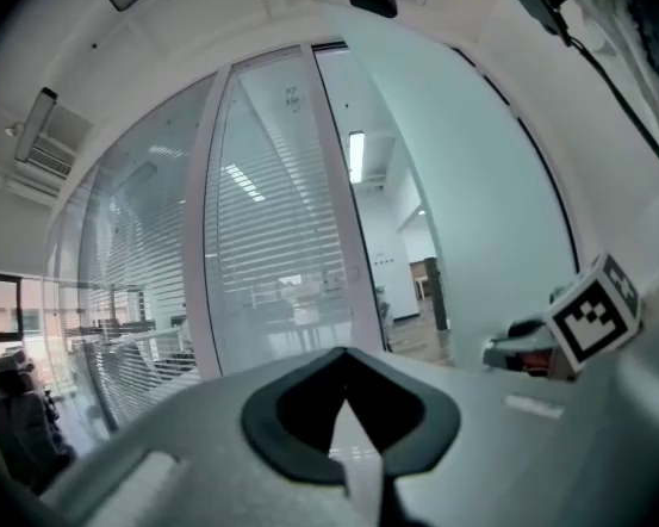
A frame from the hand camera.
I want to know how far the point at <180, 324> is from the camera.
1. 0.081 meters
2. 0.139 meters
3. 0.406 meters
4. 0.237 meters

3. 0.406 meters

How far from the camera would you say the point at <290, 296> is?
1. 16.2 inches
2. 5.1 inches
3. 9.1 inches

1. 16.2 inches

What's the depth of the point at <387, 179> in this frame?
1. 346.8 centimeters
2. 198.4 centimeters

1. 346.8 centimeters

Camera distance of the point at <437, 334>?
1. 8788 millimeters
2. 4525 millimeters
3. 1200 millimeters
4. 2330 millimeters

4. 2330 millimeters

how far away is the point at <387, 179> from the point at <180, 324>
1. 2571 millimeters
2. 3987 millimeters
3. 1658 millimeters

2. 3987 millimeters

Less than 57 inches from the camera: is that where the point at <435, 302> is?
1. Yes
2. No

2. No

